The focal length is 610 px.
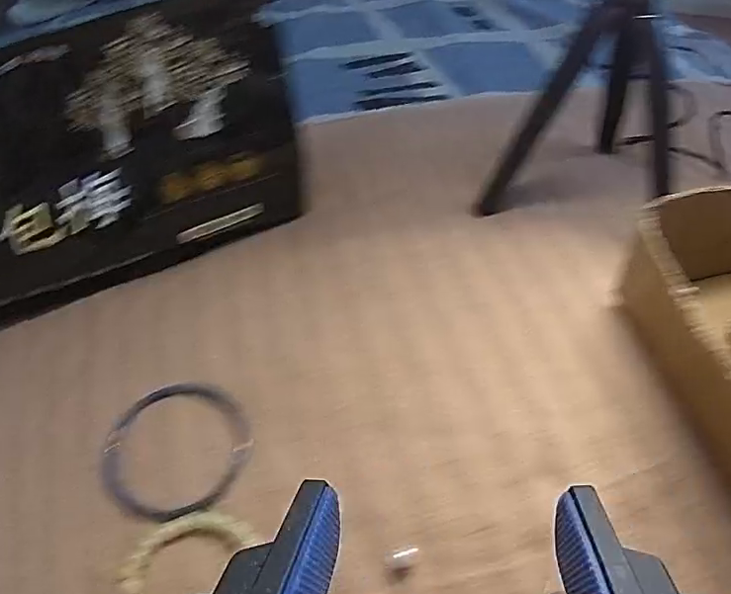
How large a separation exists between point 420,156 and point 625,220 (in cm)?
14.8

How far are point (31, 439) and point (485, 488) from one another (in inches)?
8.95

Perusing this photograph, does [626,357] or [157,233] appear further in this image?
[157,233]

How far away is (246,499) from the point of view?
0.822 feet

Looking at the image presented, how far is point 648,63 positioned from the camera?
287 mm

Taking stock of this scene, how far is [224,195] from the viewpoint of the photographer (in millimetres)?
343

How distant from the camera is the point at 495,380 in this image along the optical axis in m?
0.287

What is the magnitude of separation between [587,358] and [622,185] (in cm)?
16.6

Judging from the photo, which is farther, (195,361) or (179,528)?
(195,361)

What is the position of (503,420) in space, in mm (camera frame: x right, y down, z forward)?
(63, 56, 270)

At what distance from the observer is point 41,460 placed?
0.267 meters

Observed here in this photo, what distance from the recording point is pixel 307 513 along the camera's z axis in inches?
4.31

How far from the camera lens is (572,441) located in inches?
10.18

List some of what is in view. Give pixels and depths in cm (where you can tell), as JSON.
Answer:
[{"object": "black tripod", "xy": [623, 48], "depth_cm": 32.6}, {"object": "dark bangle", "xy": [178, 449]}, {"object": "black snack bag", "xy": [94, 157], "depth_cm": 30.6}, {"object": "cream bead bracelet", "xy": [173, 557]}]

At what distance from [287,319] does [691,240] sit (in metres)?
0.224

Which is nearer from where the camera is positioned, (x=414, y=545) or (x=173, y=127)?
(x=414, y=545)

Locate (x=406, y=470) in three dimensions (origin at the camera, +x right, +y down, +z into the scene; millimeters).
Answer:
(17, 75, 256)

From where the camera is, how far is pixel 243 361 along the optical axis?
0.999 ft
